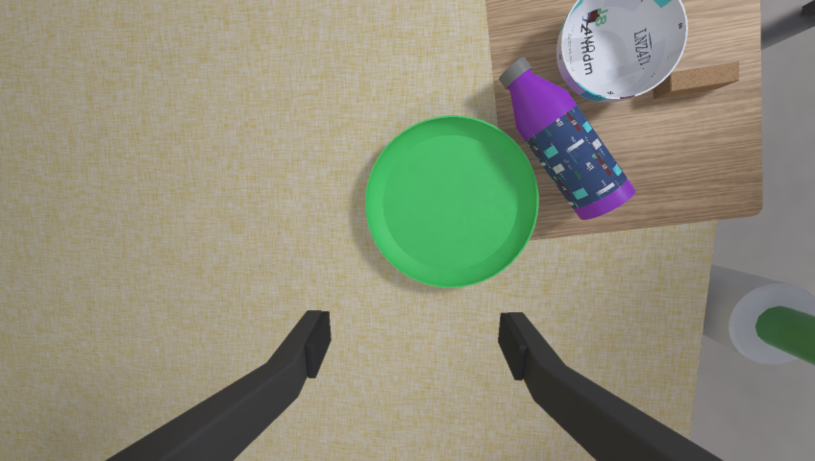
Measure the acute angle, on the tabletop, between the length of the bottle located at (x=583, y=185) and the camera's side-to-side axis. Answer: ~54 degrees
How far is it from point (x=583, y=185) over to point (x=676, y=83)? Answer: ~13.7 cm
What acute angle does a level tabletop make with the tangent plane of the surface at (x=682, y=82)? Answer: ~0 degrees
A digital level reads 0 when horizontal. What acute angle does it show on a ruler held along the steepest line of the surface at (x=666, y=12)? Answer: ~78 degrees
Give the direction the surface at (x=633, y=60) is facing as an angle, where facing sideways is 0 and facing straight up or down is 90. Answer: ~57 degrees
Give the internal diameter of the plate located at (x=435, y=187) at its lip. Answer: ~18.6 cm
